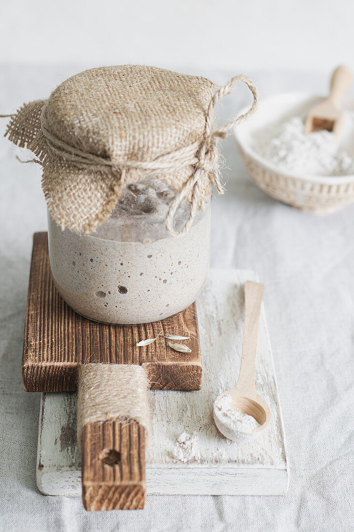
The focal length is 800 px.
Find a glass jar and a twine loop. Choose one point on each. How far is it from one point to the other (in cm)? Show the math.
Glass jar: pixel (133, 259), depth ≈ 48.7 cm
Twine loop: pixel (209, 154), depth ≈ 46.9 cm
Offset across the image ≈ 7.6 cm
Depth offset = 48.7 - 46.9 = 1.8 cm
Straight-line distance = √(offset across the image² + depth offset²) = √(7.6² + 1.8²) = 7.8 cm
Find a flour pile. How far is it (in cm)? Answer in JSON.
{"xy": [233, 419], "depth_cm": 50.4}
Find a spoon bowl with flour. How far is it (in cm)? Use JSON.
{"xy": [244, 395], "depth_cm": 52.0}
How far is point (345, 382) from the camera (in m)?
0.593
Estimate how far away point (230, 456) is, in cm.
49.4
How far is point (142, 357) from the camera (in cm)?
51.9
